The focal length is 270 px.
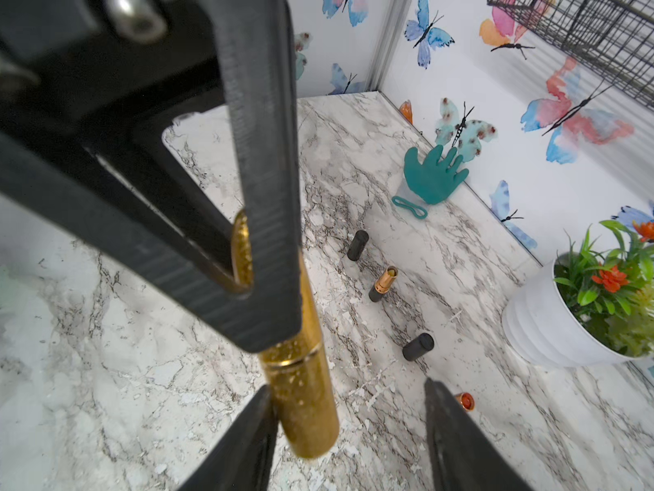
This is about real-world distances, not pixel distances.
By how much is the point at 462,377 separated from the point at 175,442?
325mm

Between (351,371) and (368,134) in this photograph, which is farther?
(368,134)

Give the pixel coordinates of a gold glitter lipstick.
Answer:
(305, 399)

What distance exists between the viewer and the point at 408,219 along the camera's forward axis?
0.477 metres

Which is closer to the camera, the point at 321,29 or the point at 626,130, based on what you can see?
the point at 626,130

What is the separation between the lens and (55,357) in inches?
10.97

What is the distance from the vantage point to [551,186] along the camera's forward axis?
18.40 inches

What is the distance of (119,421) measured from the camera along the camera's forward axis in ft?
0.859

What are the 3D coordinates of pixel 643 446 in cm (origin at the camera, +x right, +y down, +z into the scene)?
(42.7, 25.3, 34.3)

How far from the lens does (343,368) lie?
323mm

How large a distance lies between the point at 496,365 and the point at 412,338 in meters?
0.124

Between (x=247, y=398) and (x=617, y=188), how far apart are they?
58.8cm

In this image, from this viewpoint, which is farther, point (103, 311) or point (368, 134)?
point (368, 134)

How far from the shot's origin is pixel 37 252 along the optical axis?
1.074ft

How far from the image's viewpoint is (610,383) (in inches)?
15.16

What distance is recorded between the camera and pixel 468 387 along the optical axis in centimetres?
33.9

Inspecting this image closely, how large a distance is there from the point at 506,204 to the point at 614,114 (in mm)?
202

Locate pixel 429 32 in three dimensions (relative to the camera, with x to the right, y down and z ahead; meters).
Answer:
(0.223, -0.429, 0.577)
